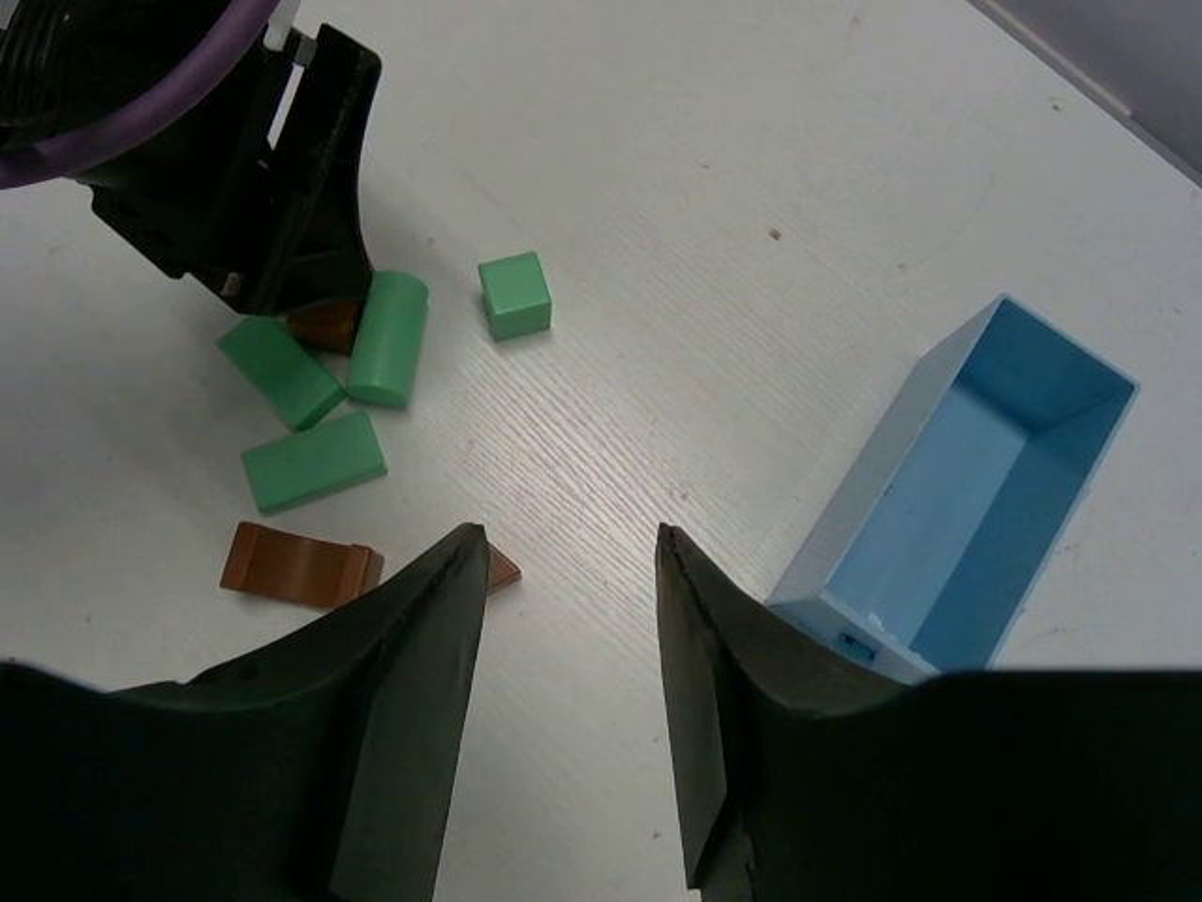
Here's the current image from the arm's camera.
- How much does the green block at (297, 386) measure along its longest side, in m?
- I'd put the green block at (297, 386) at 0.060 metres.
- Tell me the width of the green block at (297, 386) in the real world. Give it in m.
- That'd be about 0.027 metres.
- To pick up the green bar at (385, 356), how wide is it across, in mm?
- Just about 29 millimetres.
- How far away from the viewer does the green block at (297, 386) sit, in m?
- That's 0.349 metres.
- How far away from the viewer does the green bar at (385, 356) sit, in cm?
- About 34.5 centimetres from the camera.
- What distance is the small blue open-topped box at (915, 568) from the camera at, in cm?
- The small blue open-topped box at (915, 568) sits about 36.8 centimetres away.
